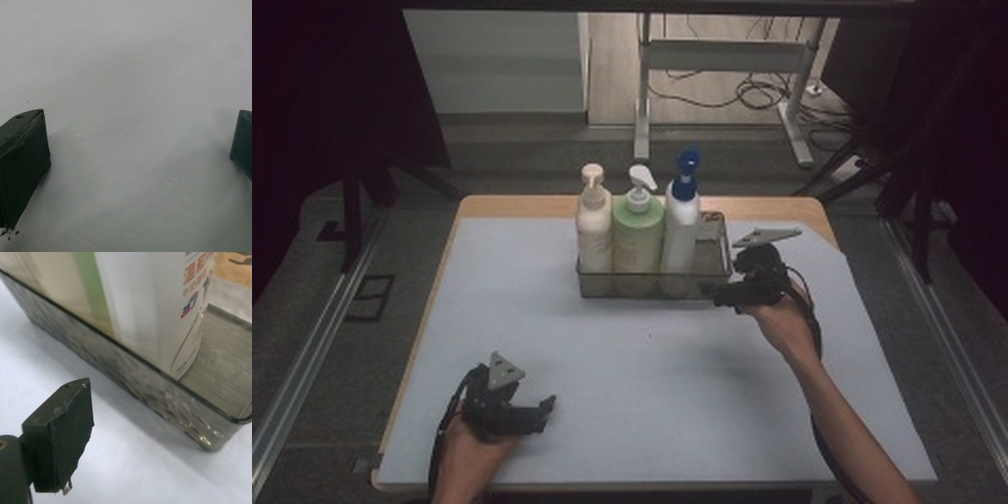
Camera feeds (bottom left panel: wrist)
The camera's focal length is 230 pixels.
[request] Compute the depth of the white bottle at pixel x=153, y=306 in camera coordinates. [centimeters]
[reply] 12.2 cm
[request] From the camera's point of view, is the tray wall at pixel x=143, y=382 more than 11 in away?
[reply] nope
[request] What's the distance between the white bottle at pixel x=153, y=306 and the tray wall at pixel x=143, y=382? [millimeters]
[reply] 63 mm
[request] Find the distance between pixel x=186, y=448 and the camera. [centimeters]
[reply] 18.4 cm
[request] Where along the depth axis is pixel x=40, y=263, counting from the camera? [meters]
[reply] 0.155 m
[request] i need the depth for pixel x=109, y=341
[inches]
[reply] 6.1 in
